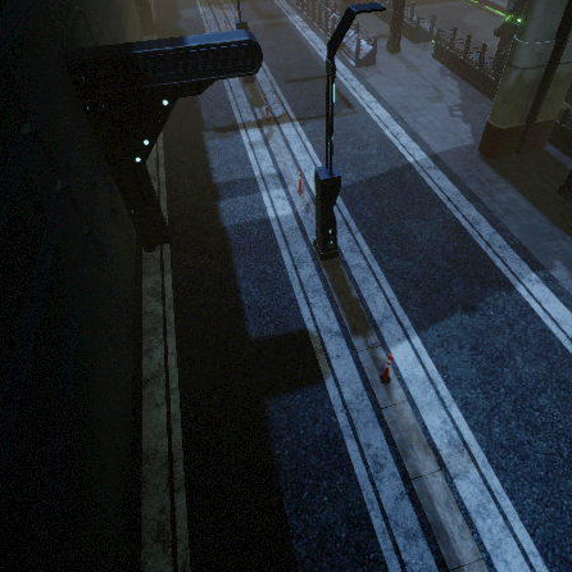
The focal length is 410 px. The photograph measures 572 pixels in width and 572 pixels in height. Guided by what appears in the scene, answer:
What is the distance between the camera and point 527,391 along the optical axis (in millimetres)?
7926

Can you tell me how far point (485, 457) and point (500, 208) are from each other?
23.3 feet

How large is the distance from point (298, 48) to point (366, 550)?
21191mm

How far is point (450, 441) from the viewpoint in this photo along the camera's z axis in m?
7.46

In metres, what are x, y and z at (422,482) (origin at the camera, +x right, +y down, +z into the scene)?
(2.28, 3.22, 7.08)

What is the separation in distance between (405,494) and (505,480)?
169cm

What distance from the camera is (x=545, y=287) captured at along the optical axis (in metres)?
9.44

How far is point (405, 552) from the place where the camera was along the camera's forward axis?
653 centimetres

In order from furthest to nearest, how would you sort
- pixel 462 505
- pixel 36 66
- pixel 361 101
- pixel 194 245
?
pixel 361 101 > pixel 194 245 > pixel 462 505 > pixel 36 66

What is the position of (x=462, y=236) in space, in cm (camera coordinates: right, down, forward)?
(473, -135, 1069)

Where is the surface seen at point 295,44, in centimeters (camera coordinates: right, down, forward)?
(51, -1281, 2048)

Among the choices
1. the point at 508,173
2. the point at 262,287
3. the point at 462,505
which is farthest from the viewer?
the point at 508,173

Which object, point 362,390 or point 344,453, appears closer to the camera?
point 344,453

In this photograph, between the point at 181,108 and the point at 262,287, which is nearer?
the point at 262,287

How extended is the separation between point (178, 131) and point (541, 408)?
14.0 m

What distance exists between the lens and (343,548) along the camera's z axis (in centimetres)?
663

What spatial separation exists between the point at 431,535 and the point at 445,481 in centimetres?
83

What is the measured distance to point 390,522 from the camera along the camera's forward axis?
22.3ft

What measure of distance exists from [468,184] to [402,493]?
29.7 ft

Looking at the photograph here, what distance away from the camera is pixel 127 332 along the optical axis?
8.85 meters

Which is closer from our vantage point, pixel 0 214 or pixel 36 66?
pixel 0 214

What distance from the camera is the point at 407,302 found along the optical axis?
9446 mm

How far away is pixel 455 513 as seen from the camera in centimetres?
677
